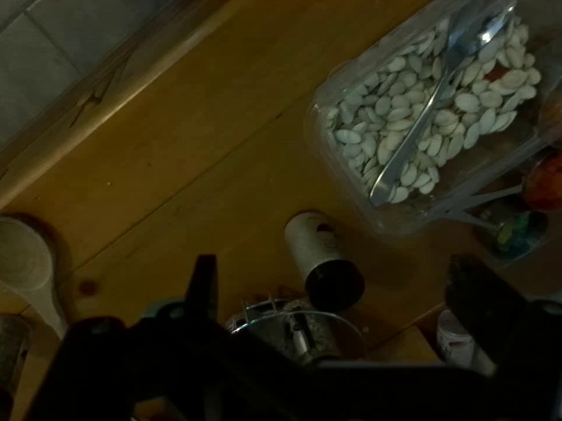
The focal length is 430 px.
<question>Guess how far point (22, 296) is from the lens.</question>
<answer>35.8 centimeters.</answer>
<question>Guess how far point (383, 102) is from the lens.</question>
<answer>32.2 centimeters.</answer>
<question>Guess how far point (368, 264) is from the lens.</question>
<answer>45.4 centimeters.</answer>
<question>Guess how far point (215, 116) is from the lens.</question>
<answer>32.9 centimeters.</answer>
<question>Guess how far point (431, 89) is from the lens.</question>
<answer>32.8 centimeters.</answer>
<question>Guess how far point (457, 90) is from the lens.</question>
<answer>33.4 centimeters.</answer>
